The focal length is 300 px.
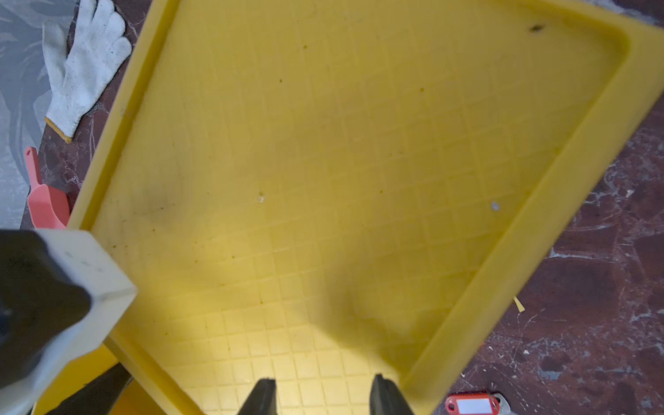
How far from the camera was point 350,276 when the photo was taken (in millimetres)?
110

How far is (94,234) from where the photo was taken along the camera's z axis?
0.494 ft

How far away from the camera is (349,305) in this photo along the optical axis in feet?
0.359

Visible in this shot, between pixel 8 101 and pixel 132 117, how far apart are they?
0.595 metres

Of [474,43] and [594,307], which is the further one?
[594,307]

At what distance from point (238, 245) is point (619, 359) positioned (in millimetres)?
343

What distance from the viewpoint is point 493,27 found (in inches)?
3.83

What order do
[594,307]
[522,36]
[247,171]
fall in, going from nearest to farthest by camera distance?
1. [522,36]
2. [247,171]
3. [594,307]

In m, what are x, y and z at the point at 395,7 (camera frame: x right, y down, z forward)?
(0.022, -0.064, 0.107)

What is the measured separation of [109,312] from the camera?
0.282 feet

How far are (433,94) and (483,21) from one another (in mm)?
24

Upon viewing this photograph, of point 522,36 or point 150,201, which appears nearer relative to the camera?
point 522,36

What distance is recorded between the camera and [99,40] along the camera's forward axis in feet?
1.489

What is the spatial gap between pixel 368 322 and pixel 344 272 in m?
0.019

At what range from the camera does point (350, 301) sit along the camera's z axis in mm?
109

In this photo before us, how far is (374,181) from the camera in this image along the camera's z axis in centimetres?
10.8

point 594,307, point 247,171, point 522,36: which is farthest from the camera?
point 594,307

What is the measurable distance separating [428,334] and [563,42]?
9.2 centimetres

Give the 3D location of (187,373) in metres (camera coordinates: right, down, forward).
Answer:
(-0.067, 0.071, 0.132)

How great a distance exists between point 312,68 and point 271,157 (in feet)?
0.116

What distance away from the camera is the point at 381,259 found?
0.348 ft

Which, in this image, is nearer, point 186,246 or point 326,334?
point 326,334

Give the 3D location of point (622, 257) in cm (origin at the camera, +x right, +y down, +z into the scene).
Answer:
(25.3, 4.2, 26.8)
